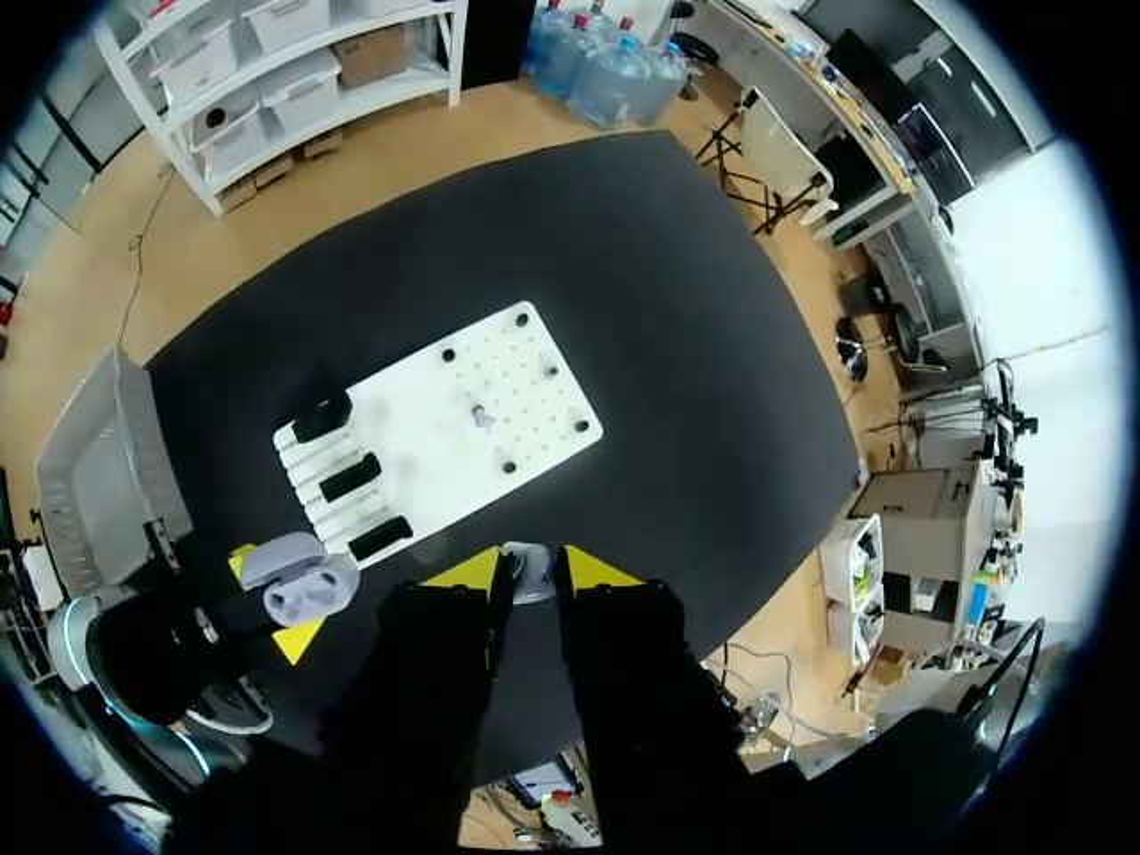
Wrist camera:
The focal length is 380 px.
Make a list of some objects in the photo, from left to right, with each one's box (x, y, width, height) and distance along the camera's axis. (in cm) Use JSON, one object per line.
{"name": "brown cardboard box", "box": [253, 153, 43, 38], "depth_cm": 99.3}
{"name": "white pegboard tray", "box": [274, 301, 330, 267], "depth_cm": 32.1}
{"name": "white folding chair", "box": [696, 87, 141, 146], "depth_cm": 92.0}

